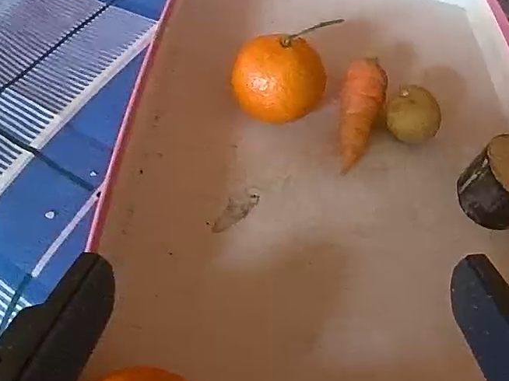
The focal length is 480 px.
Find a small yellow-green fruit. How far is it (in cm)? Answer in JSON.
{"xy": [413, 116], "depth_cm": 20.4}
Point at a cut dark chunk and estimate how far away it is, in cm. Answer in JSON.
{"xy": [503, 181], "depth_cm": 17.7}
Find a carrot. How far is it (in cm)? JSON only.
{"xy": [360, 107], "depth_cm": 20.8}
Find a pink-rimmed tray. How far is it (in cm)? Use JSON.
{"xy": [139, 127], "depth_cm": 18.1}
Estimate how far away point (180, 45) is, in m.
0.23
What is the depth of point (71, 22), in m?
0.24
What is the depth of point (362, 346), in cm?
15.2
